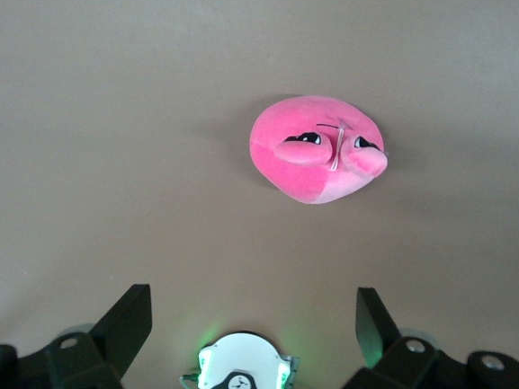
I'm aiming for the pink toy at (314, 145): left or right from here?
Right, as far as I can tell.

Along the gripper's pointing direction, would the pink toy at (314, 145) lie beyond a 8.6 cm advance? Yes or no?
Yes.

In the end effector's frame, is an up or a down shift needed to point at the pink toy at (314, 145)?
It's up.

